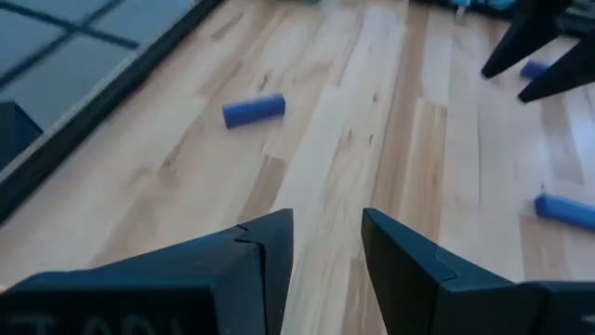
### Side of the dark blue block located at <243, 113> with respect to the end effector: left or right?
left

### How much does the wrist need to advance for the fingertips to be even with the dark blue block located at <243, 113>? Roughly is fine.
26 centimetres

